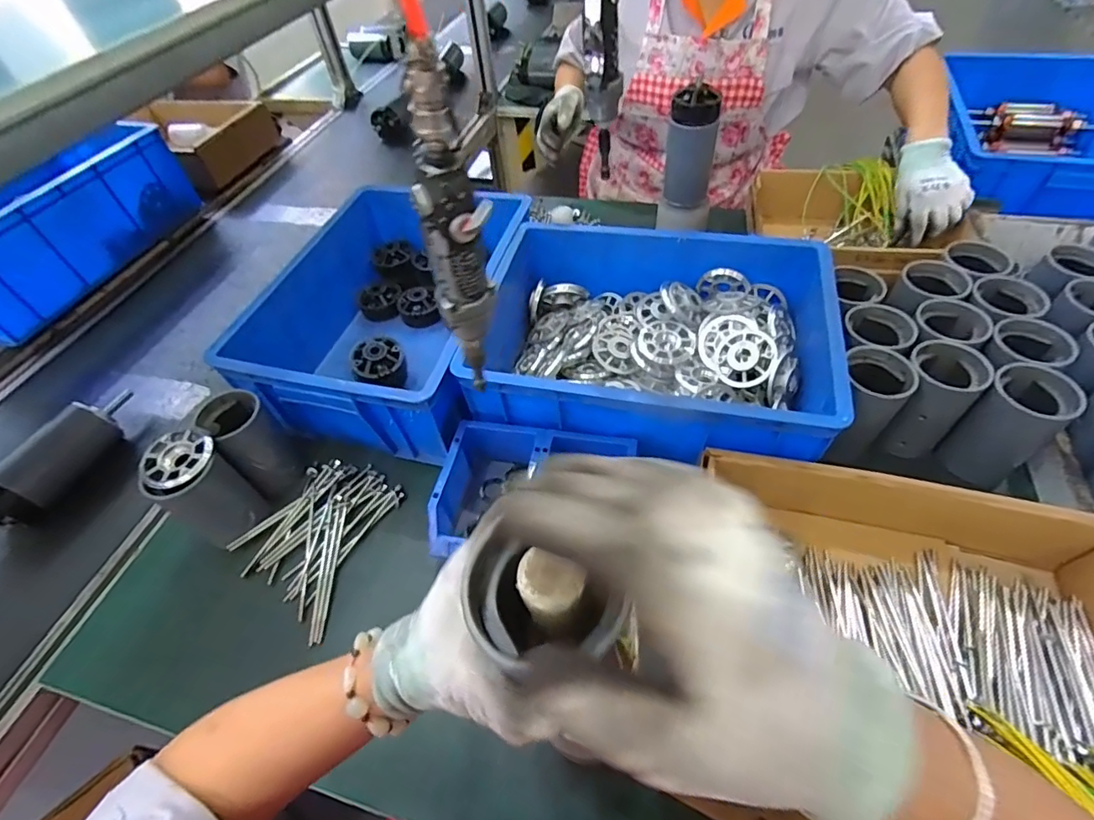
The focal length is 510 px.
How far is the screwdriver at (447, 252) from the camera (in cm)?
36.3
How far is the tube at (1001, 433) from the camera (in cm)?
56.3
